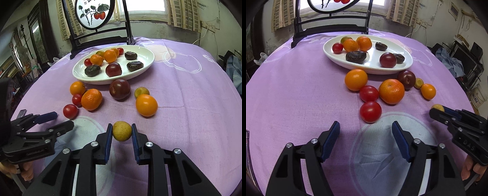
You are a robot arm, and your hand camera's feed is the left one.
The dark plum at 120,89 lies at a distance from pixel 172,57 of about 24.9 centimetres.
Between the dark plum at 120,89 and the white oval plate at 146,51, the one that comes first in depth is the dark plum.
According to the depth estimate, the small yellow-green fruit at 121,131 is 10.4 centimetres from the camera.
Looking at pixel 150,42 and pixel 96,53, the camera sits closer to pixel 96,53.
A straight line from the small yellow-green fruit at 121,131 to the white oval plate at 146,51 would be 28.2 centimetres long.
